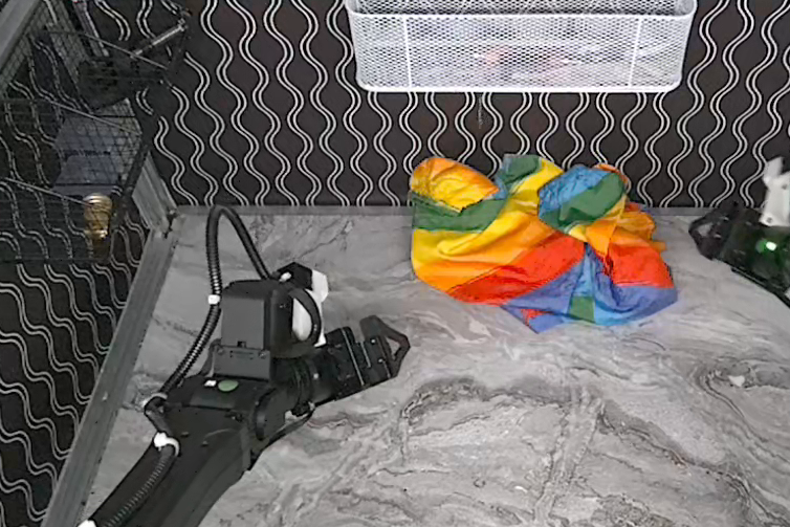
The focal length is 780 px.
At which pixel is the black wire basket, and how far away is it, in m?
(39, 166), 0.945 m
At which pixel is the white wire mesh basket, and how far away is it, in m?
(513, 25), 0.616 m
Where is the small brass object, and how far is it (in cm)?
(95, 205), 82.7 cm
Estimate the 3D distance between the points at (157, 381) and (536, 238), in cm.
54.6
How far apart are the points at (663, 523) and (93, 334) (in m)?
0.793
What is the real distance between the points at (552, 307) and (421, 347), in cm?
18.8
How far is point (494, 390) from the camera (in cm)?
102.4
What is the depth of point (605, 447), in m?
0.971
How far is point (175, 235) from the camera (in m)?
1.210
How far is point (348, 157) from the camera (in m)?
1.199
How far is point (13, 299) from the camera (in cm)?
89.7
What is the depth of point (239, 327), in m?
0.670
